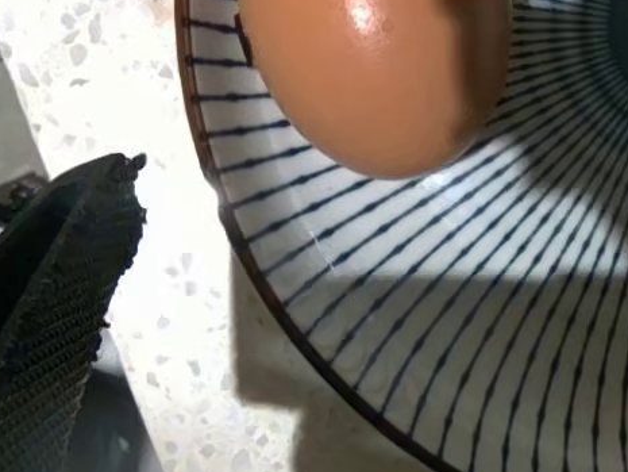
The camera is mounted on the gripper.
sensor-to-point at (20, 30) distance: 18 cm
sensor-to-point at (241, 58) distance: 15 cm
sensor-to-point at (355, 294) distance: 16 cm
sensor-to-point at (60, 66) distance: 18 cm
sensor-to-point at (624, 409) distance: 16 cm
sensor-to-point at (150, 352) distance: 18 cm
